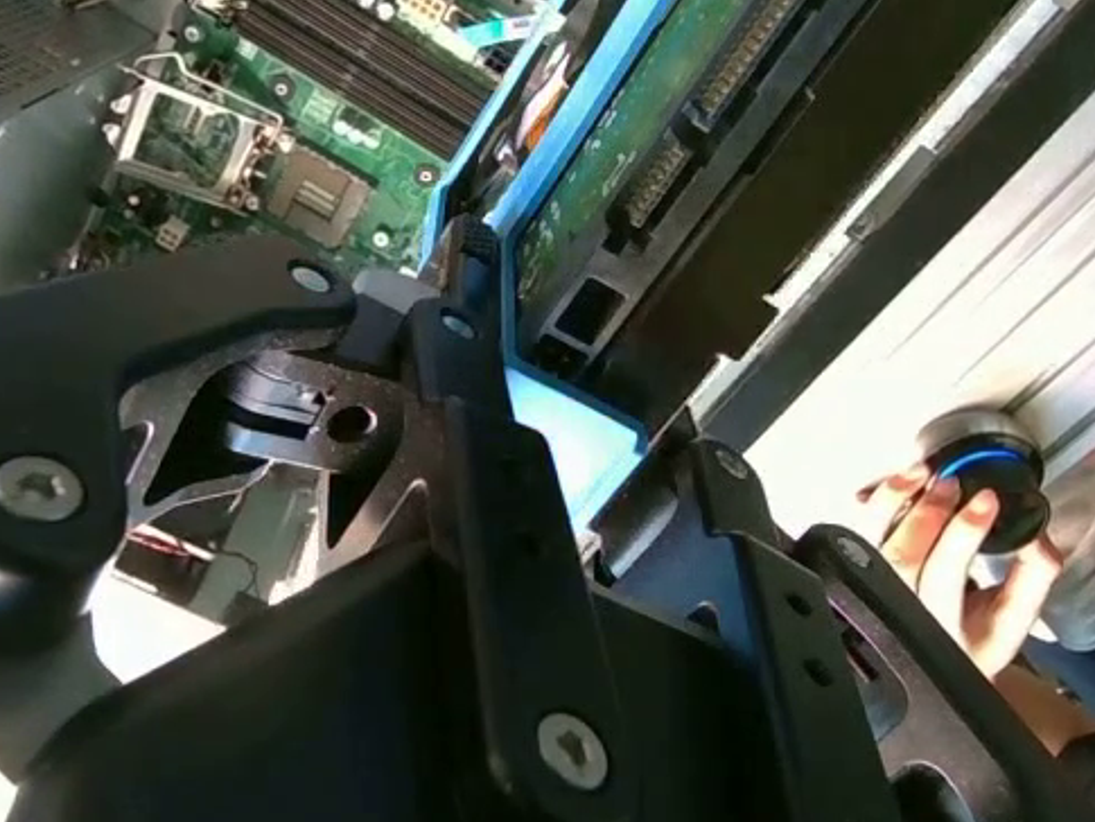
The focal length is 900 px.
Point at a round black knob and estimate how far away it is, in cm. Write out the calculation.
Location: (978, 448)
Edges: (953, 414), (1035, 533)
Apparent size = √((1035 − 953)² + (533 − 414)²) = 145 px
Actual size ≈ 7.2 cm
Depth = focal length × actual size / apparent size = 900 × 7.2 / 145 = 44.7 cm
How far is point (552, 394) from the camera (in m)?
0.13
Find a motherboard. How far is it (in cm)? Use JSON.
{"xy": [312, 102], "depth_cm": 40.2}
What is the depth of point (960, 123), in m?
0.24
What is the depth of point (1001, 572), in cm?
48.2
